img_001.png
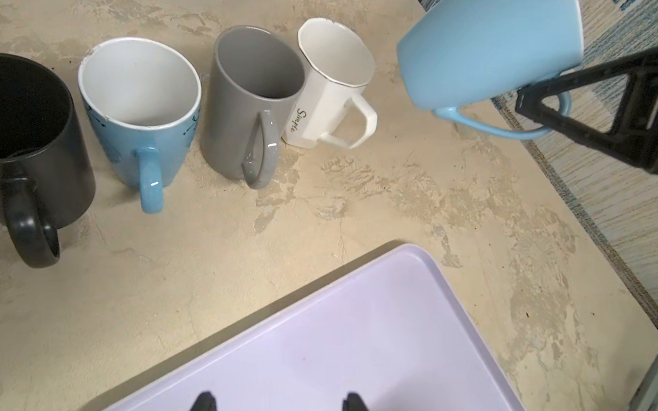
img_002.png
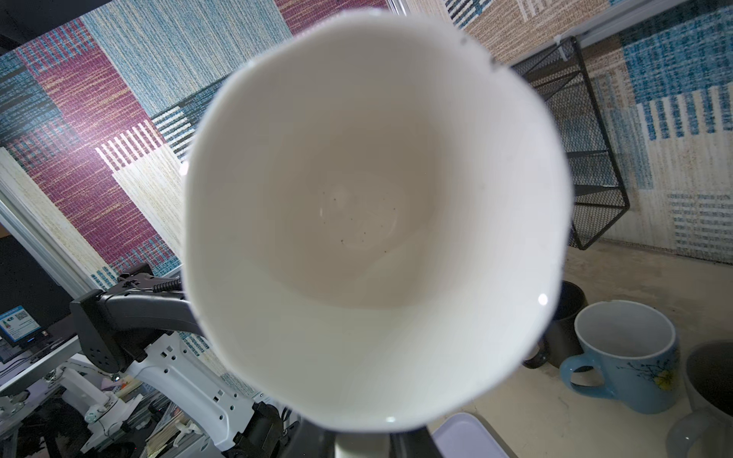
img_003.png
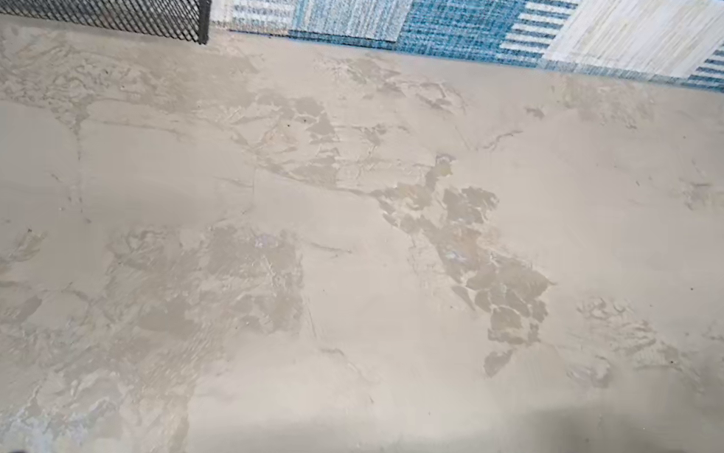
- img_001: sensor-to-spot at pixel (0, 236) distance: 22.9 centimetres.
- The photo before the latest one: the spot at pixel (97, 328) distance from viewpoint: 34.5 centimetres.
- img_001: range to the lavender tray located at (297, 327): 30.2 centimetres.
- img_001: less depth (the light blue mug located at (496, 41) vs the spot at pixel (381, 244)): The light blue mug located at (496, 41).
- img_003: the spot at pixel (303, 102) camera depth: 47.7 centimetres.
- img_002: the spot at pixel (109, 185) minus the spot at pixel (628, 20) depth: 27.9 centimetres.
